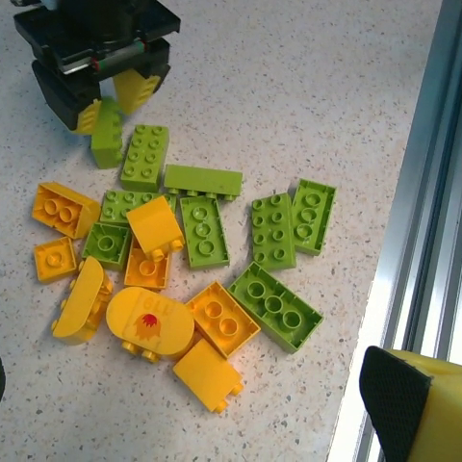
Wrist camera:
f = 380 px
Q: how far from the rounded orange lego located at (149, 325) are the gripper tips right now
I need it in centimetres. Number only.
A: 16.8
